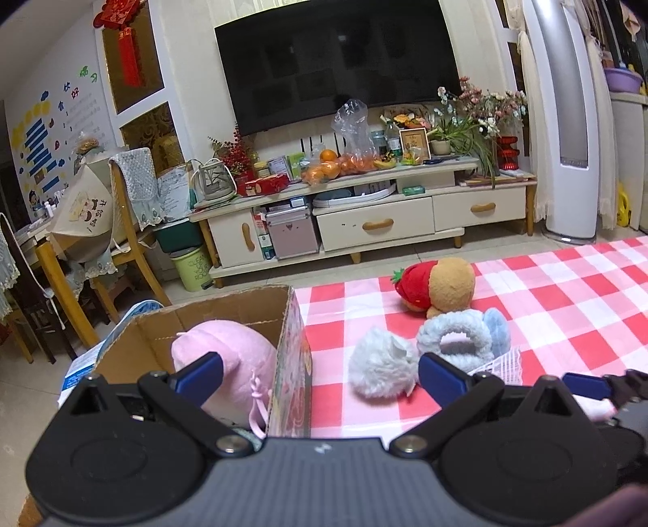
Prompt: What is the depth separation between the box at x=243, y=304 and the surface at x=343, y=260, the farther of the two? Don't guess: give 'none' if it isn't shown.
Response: The depth gap between the box at x=243, y=304 and the farther surface at x=343, y=260 is 1.14 metres.

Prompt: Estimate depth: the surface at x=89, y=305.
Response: As far as I can tell, the surface at x=89, y=305 is 1.38 metres from the camera.

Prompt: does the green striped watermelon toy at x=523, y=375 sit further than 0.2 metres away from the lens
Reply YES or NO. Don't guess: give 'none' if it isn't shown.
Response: none

